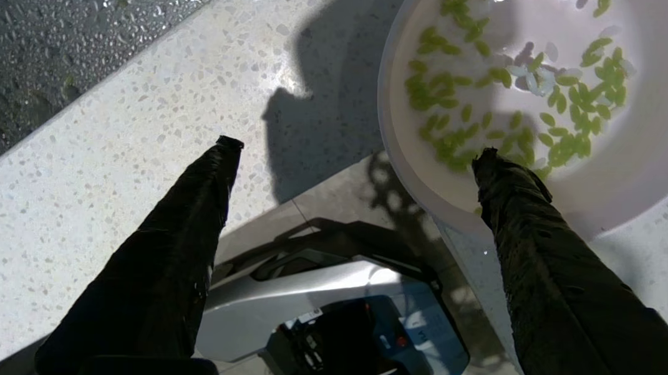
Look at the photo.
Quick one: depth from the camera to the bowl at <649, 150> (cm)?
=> 16 centimetres.
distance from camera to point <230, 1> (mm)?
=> 187 millimetres.
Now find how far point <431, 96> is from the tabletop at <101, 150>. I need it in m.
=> 0.17 metres.
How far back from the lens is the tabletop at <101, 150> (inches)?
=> 8 inches.
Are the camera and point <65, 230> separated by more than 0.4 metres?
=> No.
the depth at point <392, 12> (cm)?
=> 18 centimetres.
